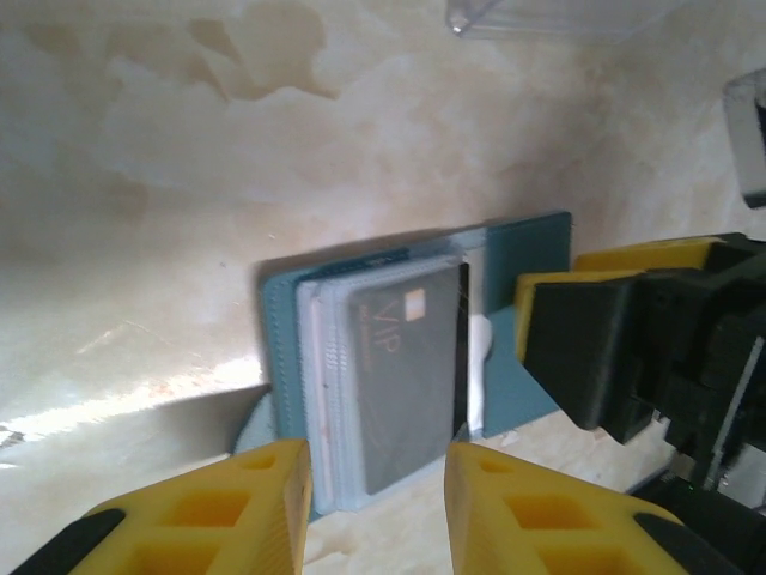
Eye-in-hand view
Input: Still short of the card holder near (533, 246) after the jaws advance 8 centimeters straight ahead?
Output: Yes.
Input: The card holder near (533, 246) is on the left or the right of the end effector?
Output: right
